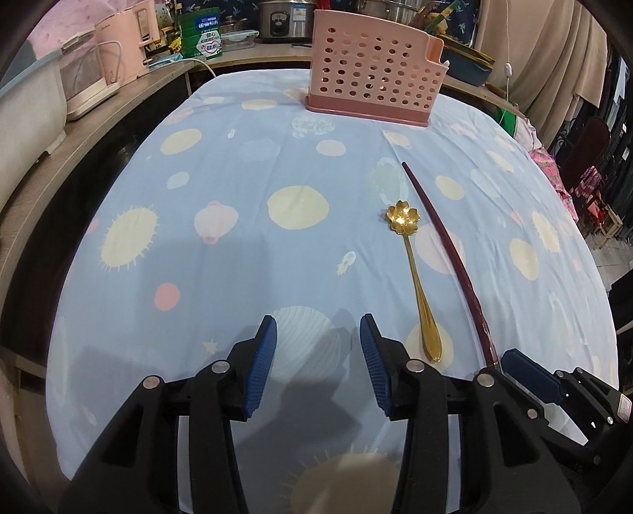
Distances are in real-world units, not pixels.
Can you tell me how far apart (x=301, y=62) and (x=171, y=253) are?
24.20 inches

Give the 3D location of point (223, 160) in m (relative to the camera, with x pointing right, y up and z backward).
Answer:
(-0.091, 0.093, -0.210)

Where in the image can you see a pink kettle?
[114, 51]

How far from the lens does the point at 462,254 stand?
0.561ft

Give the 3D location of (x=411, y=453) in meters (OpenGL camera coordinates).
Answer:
(0.023, -0.048, -0.041)

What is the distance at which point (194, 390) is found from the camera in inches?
2.45

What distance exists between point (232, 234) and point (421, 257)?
0.452 ft

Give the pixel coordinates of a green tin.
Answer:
[203, 33]

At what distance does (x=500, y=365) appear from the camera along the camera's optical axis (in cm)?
12.2

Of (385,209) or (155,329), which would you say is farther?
(385,209)

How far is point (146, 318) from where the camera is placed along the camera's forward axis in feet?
0.408

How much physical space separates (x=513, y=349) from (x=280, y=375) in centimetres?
15.7

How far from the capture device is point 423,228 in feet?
0.597

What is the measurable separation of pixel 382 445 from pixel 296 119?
1.047ft

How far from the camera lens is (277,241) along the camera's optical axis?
0.538 ft

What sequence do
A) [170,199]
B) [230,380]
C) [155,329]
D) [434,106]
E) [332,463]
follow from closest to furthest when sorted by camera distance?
[230,380] → [332,463] → [155,329] → [170,199] → [434,106]

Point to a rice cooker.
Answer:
[283,17]

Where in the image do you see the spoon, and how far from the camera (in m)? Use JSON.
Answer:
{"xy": [414, 269], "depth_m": 0.161}

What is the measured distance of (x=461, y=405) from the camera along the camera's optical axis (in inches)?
2.44

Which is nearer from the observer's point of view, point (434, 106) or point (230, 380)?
point (230, 380)

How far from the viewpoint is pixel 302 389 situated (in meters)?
0.115
